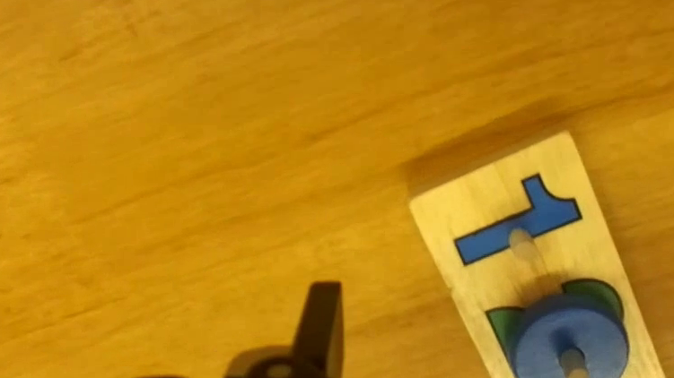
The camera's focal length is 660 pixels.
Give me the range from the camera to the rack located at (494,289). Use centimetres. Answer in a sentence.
The distance between the lens and the rack located at (494,289) is 21.5 centimetres.
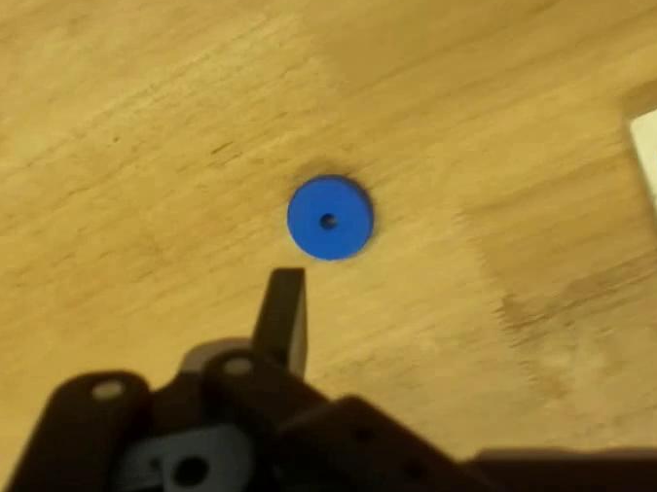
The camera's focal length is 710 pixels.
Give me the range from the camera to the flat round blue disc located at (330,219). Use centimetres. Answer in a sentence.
The distance between the lens and the flat round blue disc located at (330,219) is 32.1 centimetres.
